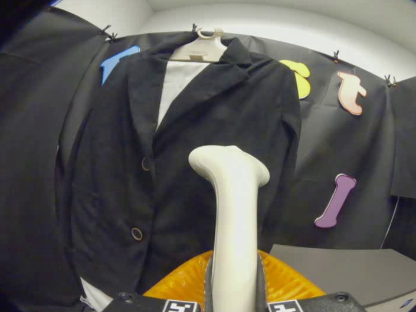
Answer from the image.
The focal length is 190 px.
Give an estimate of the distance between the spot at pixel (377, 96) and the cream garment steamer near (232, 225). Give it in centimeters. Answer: 117.3
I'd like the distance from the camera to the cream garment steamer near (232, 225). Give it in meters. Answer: 0.113
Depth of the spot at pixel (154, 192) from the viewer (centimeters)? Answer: 26.3
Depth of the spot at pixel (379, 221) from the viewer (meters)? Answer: 0.626
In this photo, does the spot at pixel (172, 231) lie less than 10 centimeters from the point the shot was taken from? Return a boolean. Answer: False
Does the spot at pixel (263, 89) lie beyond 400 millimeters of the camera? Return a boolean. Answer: False
